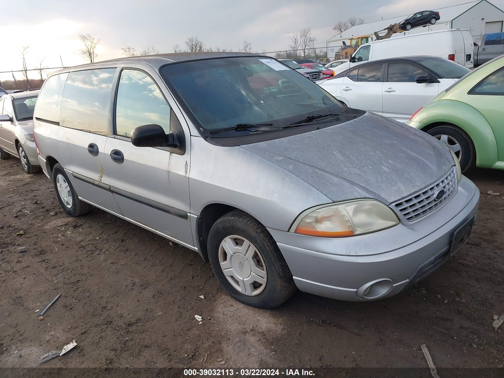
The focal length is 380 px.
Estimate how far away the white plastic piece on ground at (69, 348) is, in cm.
259.8
